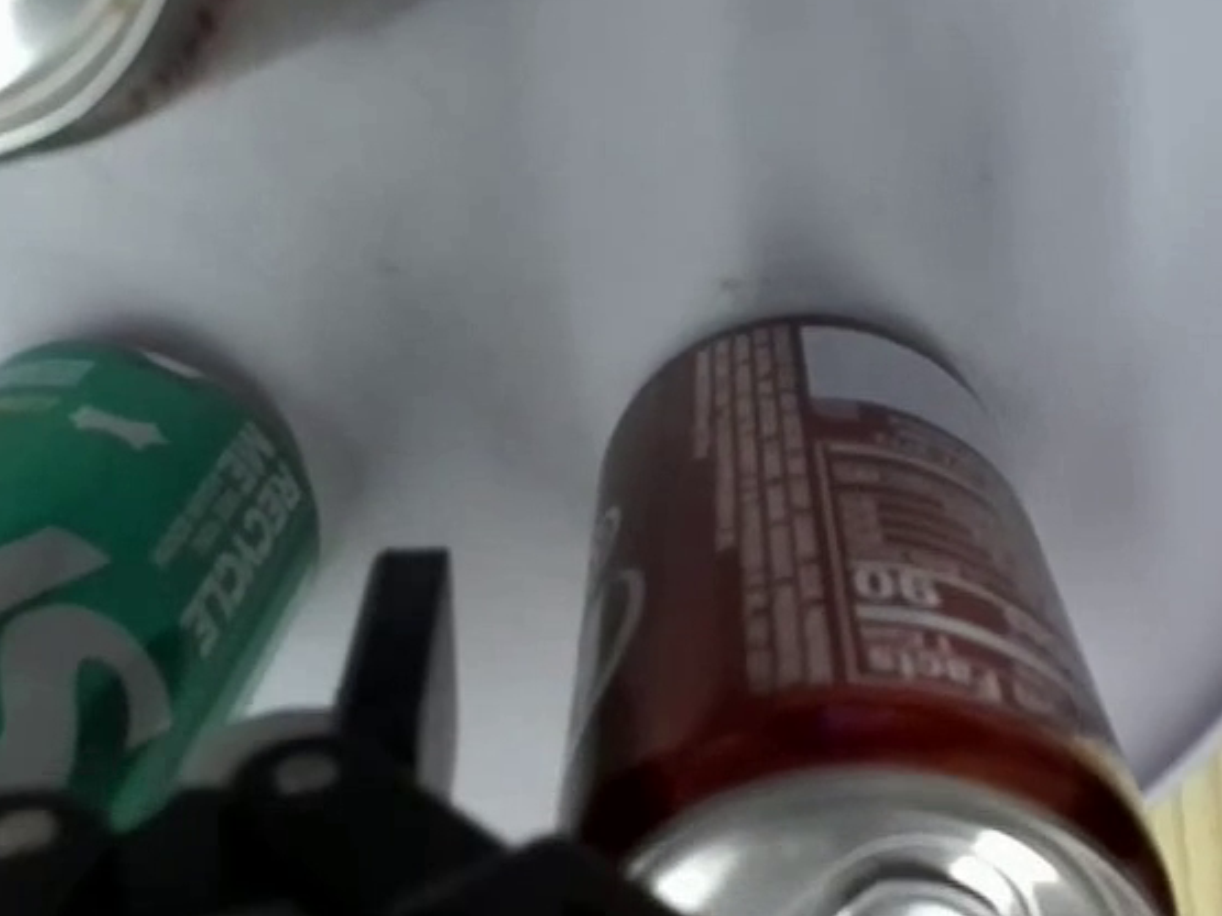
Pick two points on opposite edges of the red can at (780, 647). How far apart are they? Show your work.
True span ≈ 4.9 cm
Edges: (581, 664), (1068, 624)
Apparent span = √((1068 - 581)² + (664 - 624)²) = 489 px
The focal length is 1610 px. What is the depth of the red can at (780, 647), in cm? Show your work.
Depth = focal length · true span / apparent span = 1610 · 4.9 / 489 = 16.1 cm
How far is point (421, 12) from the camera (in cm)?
21.0
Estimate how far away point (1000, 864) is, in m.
0.13
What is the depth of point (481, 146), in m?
0.22
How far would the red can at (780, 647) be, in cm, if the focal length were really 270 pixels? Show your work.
Depth = focal length · true span / apparent span = 270 · 4.9 / 489 = 2.7 cm
